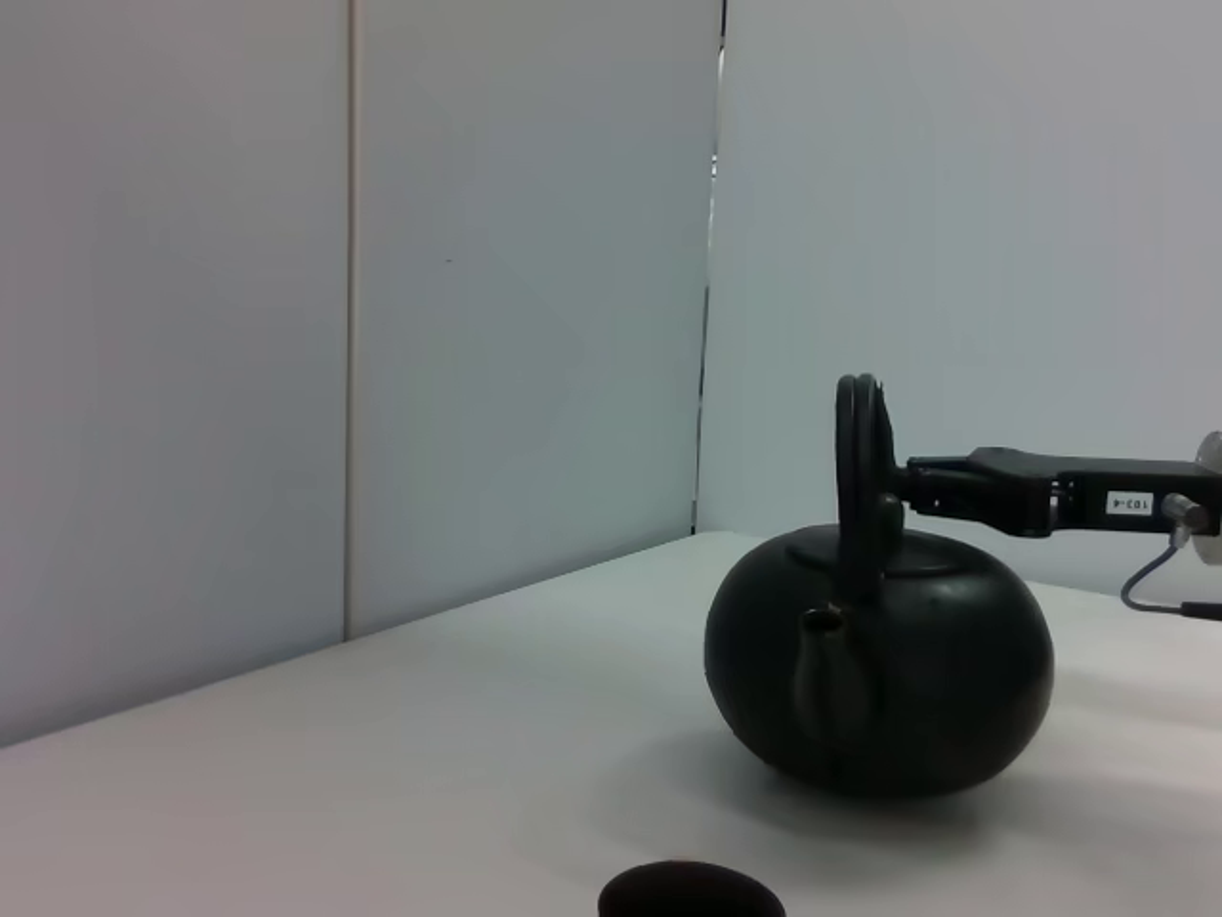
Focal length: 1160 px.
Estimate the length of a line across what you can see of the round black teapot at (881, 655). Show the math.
Physical size ≈ 13.4 cm
Opposite edges: (809, 780), (986, 474)
Size in the image = √((986 - 809)² + (780 - 474)²) = 354 px
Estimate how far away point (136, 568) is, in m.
0.524
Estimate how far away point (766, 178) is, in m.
0.911
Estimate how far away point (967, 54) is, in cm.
82.3
